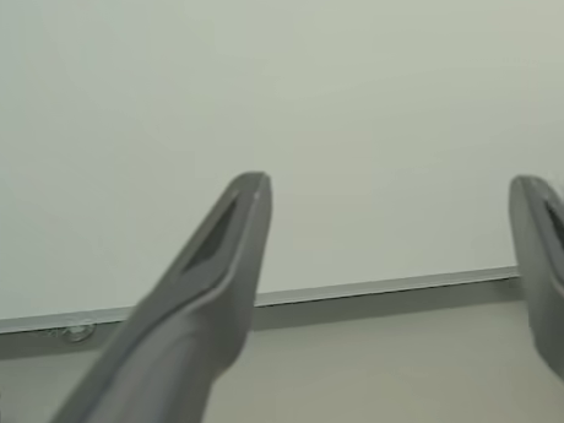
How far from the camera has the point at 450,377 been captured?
0.770 metres

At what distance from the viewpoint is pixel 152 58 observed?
0.642 m

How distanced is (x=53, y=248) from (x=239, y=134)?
25.6 cm

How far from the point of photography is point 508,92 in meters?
0.697

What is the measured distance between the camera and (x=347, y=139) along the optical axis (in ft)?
2.324

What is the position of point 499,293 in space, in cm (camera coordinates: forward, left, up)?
(90.2, -33.8, -12.7)

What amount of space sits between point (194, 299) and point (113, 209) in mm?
670

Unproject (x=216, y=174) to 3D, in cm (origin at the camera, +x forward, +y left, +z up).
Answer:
(71.3, 7.2, 4.5)

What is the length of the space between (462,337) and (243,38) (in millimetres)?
504

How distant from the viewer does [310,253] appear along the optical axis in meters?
0.785

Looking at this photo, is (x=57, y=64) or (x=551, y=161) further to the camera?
(x=551, y=161)

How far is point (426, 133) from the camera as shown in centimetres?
71.5

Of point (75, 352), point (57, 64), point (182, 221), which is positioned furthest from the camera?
point (75, 352)

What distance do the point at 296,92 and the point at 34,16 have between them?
10.67 inches

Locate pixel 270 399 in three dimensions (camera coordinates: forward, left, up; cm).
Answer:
(76.3, 1.0, -22.7)

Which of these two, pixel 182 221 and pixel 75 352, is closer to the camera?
pixel 182 221

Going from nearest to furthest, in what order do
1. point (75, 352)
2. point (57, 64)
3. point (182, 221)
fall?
point (57, 64) < point (182, 221) < point (75, 352)

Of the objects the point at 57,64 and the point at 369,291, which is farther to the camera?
the point at 369,291

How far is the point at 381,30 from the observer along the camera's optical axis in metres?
0.646

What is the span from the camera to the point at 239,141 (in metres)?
0.698

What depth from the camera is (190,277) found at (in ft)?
0.282

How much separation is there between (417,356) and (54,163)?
1.659 feet

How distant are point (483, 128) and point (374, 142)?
0.141 metres
